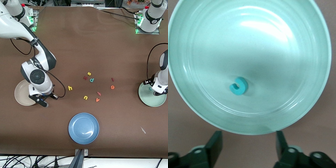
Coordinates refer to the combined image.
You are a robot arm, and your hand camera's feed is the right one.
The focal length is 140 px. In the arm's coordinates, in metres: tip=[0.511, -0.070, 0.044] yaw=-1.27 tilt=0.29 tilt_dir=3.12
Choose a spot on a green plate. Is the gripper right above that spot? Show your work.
Green plate: pixel (197, 42)
Spot straight below the gripper: (252, 121)
Error right in the image ≈ -0.070 m
Error up in the image ≈ 0.109 m
Image right, in the arm's axes = (cos(yaw), sin(yaw)) = (cos(-1.27), sin(-1.27)) = (0.296, -0.955)
Image up, in the arm's axes = (-sin(yaw), cos(yaw)) = (0.955, 0.296)
Move = error right × image right + error up × image up = -0.070 × (0.296, -0.955) + 0.109 × (0.955, 0.296) = (0.083, 0.099) m
Target = tip + move = (0.511, -0.070) + (0.083, 0.099) = (0.594, 0.029) m
Distance to move = √(0.083² + 0.099²) = 0.129 m
Lined up (within 0.02 m)? 0.129 ≥ 0.02, so no
